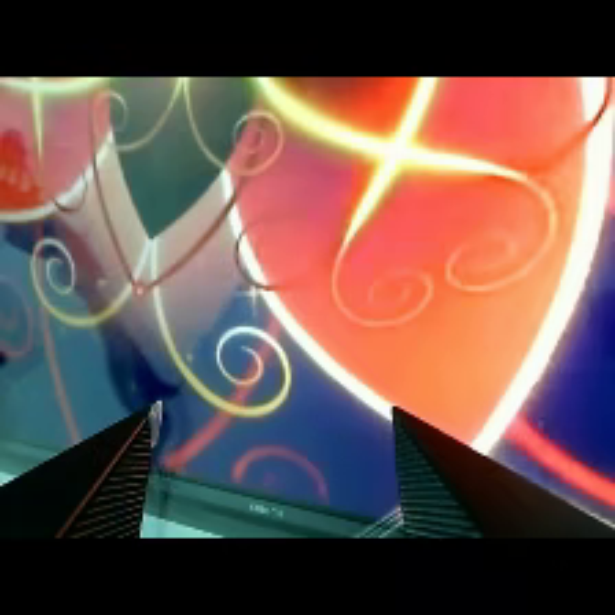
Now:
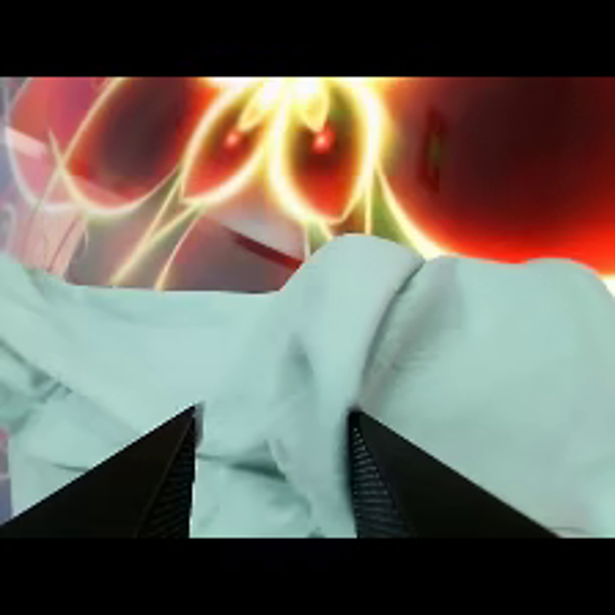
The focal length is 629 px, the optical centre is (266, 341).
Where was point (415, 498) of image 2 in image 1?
on the gripper
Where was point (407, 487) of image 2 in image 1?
on the gripper
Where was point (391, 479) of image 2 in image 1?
on the gripper
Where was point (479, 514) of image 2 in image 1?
on the gripper
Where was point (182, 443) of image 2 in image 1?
on the gripper
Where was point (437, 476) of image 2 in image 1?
on the gripper
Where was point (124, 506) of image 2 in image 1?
on the gripper
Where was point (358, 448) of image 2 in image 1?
on the gripper
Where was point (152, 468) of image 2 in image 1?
on the gripper
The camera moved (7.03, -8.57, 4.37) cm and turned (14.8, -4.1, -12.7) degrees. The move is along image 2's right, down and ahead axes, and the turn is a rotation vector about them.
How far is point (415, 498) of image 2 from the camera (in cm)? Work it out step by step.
Same point in image 1: it moves with the camera, so can't triangulate
Depth by eye ≈ 13.9 cm
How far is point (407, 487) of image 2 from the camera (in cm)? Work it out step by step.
Same point in image 1: it moves with the camera, so can't triangulate
Depth by eye ≈ 14.4 cm
